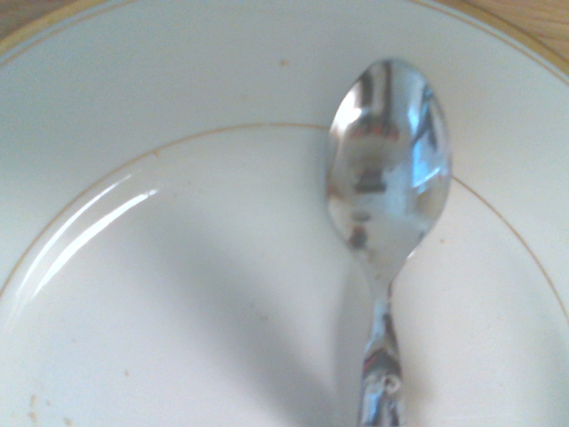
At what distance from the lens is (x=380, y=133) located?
0.482 ft

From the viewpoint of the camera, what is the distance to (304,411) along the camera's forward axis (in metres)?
0.15

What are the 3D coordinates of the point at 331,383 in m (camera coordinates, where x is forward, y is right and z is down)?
(0.155, 0.013, 0.050)

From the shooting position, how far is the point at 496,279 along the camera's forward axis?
0.517 feet

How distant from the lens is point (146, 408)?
15.0 centimetres

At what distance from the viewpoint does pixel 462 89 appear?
152 mm

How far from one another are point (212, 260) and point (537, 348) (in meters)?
0.10

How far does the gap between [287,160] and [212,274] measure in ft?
0.13

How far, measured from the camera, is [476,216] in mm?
158

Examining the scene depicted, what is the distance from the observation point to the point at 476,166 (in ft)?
0.51

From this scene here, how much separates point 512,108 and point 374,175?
1.74 inches

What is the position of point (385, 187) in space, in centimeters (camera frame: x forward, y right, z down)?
(14.7, 2.7, -0.6)

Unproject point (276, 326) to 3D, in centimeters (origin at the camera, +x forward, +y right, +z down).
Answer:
(15.4, -0.3, 3.4)

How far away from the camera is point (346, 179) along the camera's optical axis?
150mm

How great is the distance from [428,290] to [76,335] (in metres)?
0.10

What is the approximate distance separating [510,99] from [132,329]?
0.410 feet

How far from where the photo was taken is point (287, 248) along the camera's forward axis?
0.16 metres

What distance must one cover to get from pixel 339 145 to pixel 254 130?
1.02 inches
